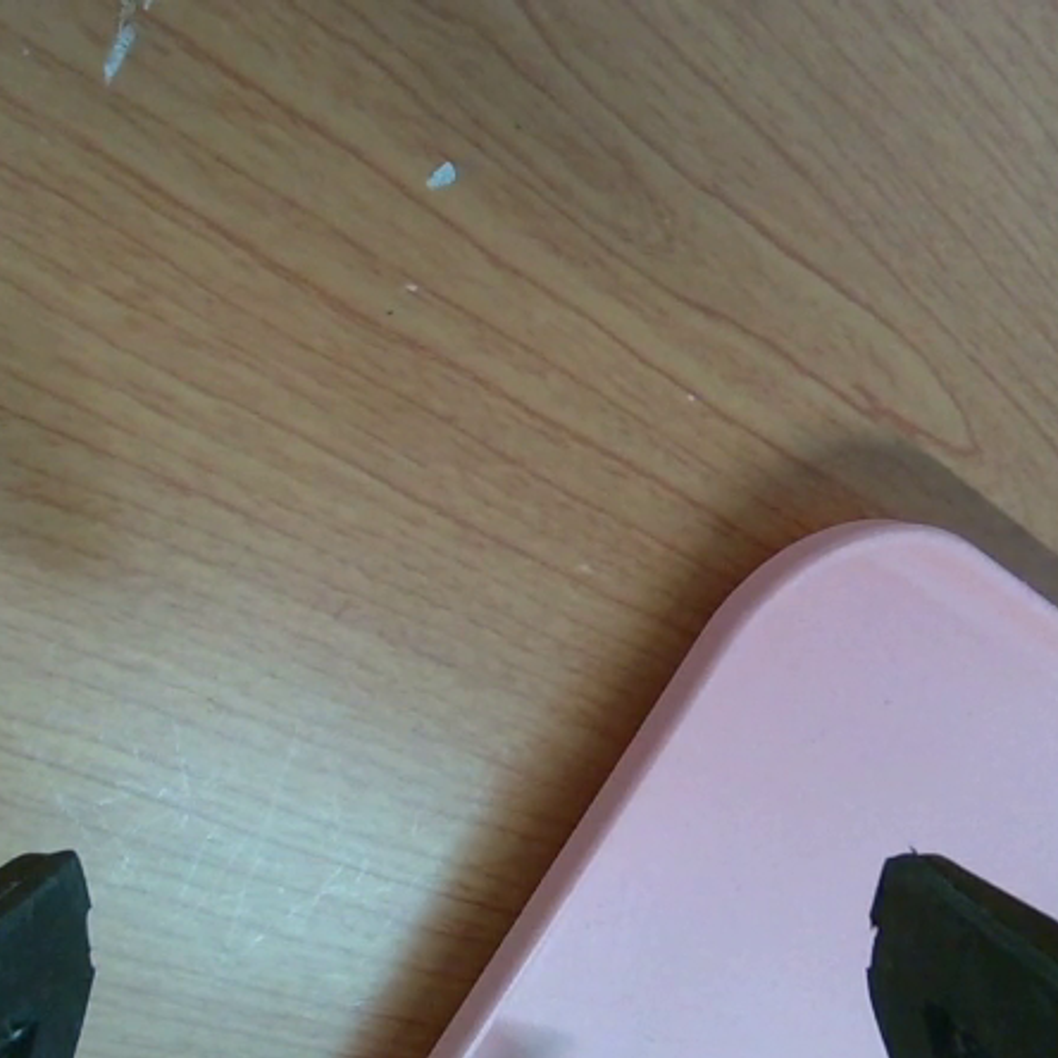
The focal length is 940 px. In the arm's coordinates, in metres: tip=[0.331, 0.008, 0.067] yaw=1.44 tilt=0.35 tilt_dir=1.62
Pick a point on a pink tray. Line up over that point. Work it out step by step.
Pink tray: at (882, 696)
Where the gripper would land: (359, 679)
Error right in the picture ~ 0.100 m
Error up in the picture ~ -0.020 m
Picture right, in the arm's axes = (cos(yaw), sin(yaw)) = (cos(1.44), sin(1.44)) = (0.130, 0.991)
Picture up, in the arm's axes = (-sin(yaw), cos(yaw)) = (-0.991, 0.130)
Move = error right * picture right + error up * picture up = 0.100 * (0.130, 0.991) + (-0.020) * (-0.991, 0.130) = (0.033, 0.097) m
New position = tip + move = (0.331, 0.008) + (0.033, 0.097) = (0.364, 0.105) m
Distance to move = sqrt(0.033**2 + 0.097**2) = 0.102 m
Lined up before the move (within 0.02 m)? 0.102 >= 0.02, so no
